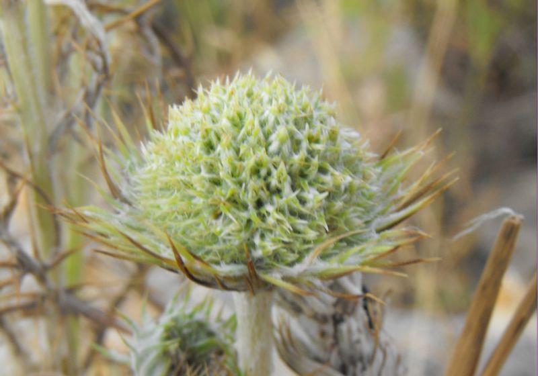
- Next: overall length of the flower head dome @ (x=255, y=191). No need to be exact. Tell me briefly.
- Somewhere around 6 cm.
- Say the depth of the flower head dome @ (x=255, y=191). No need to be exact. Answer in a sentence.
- I'd say 14 cm.
